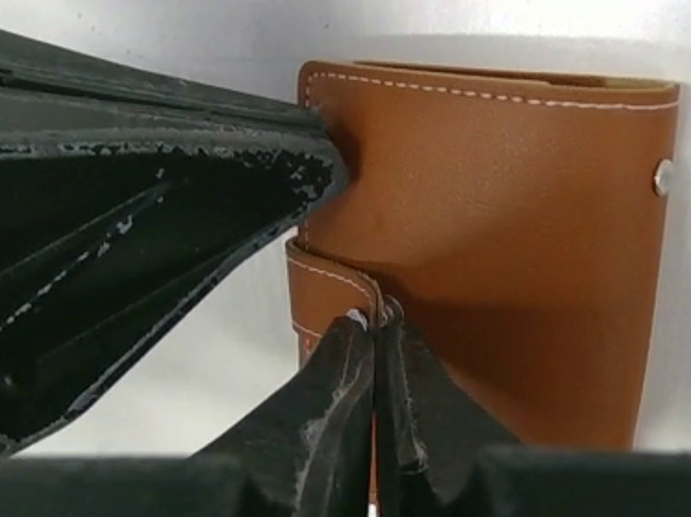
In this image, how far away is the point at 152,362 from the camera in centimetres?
22.6

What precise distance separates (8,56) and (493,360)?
9.9 cm

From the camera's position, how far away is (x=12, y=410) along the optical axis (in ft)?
0.386

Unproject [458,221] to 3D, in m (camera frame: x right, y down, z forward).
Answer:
(0.022, -0.007, 0.136)

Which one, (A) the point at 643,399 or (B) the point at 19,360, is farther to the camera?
(A) the point at 643,399

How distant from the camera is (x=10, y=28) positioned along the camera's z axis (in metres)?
0.200

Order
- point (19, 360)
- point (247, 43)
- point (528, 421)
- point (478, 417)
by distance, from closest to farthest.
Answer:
point (478, 417) → point (19, 360) → point (528, 421) → point (247, 43)

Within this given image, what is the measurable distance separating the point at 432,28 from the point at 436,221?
40 millimetres

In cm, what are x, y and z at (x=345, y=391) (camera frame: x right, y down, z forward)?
(0.0, 1.8, 9.9)

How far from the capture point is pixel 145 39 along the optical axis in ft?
0.590

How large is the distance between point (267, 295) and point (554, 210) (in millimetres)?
90

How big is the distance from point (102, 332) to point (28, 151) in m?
0.037

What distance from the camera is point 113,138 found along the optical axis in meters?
0.107

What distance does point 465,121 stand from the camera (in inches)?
5.05

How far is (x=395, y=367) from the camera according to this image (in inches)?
4.31

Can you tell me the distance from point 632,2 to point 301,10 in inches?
2.72

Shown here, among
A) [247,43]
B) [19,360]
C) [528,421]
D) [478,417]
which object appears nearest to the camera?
[478,417]

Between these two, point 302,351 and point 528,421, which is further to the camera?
point 302,351

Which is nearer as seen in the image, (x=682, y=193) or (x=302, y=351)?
(x=682, y=193)

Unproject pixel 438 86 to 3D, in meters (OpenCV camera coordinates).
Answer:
(0.017, -0.031, 0.130)

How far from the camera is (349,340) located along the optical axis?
124 mm

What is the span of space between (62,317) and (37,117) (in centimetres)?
3.4

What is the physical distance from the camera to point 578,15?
13.0cm
